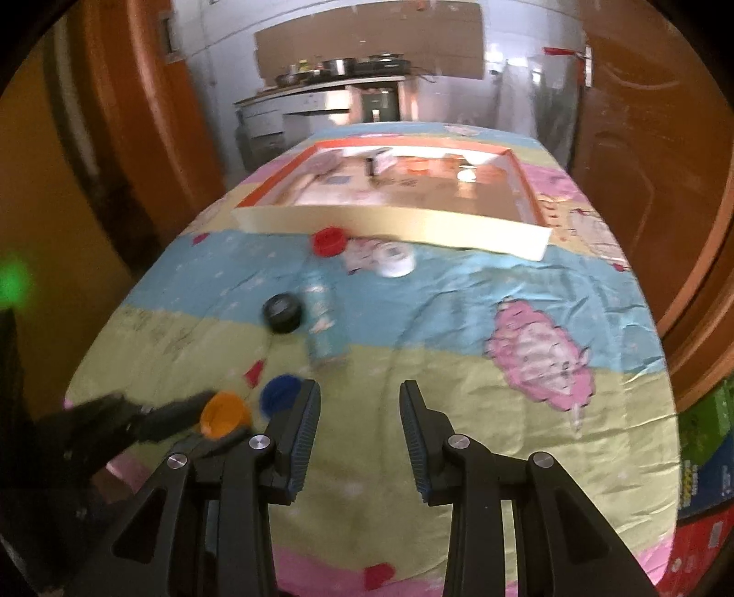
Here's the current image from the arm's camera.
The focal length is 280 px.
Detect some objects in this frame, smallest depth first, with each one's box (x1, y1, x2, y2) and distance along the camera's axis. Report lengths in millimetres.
blue bottle cap: [260, 374, 302, 418], 149 mm
light blue bottle: [301, 268, 349, 367], 166 mm
black bottle cap: [262, 293, 303, 334], 185 mm
red bottle cap: [311, 227, 347, 258], 240 mm
metal cooking pot: [275, 72, 310, 87], 1369 mm

